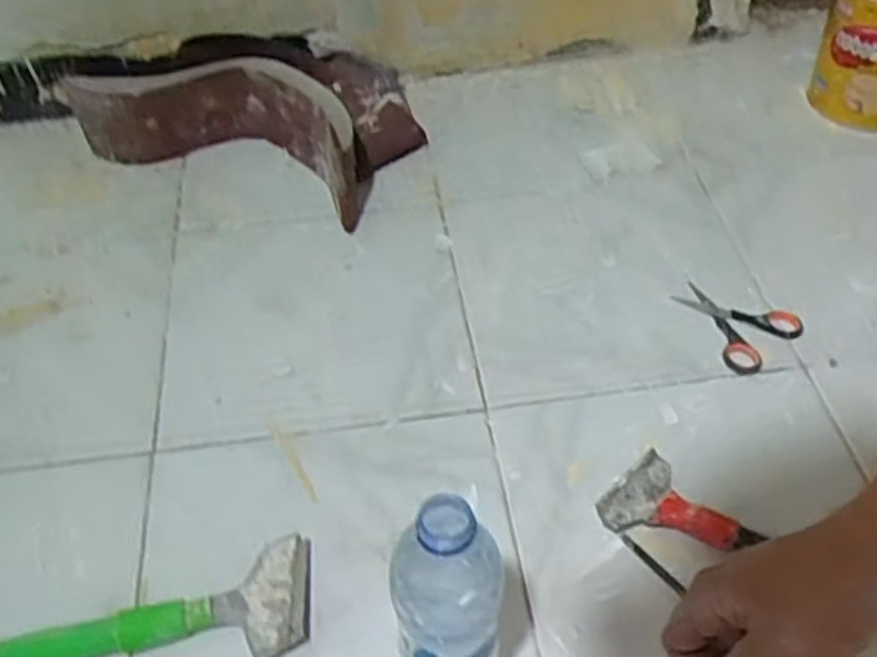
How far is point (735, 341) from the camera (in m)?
0.833
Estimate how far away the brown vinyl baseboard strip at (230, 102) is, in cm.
104.6
